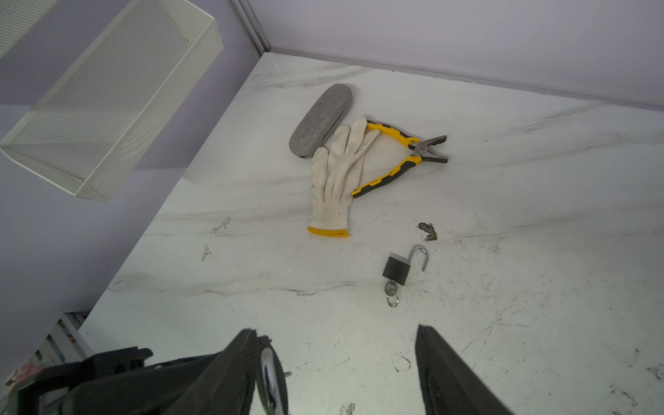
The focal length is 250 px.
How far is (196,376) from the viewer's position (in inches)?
4.63

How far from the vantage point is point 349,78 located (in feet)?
1.69

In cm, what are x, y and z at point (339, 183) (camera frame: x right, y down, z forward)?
(1.2, -3.9, 41.3)

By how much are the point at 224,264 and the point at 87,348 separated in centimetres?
30.0

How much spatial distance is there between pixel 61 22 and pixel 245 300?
476mm

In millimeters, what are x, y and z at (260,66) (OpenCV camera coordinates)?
(-182, -338, 616)

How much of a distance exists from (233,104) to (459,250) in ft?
1.87

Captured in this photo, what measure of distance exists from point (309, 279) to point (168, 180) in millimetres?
428

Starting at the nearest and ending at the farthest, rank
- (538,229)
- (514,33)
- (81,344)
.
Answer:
(538,229) < (514,33) < (81,344)

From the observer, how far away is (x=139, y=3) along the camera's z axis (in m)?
0.41

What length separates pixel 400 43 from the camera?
47.4 cm

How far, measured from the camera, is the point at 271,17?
1.885ft

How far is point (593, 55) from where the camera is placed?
338 millimetres

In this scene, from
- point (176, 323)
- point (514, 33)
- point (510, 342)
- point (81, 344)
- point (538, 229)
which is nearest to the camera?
point (510, 342)

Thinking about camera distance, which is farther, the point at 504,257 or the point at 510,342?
the point at 504,257

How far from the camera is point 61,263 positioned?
18.49 inches

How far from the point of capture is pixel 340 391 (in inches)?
12.90

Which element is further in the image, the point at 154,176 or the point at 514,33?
the point at 154,176

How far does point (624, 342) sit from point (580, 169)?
0.20 metres

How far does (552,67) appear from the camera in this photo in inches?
14.78

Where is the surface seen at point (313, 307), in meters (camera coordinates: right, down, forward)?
(-0.027, 0.141, 0.374)

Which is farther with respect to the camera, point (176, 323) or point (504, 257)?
point (176, 323)

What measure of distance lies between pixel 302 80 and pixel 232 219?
328 mm
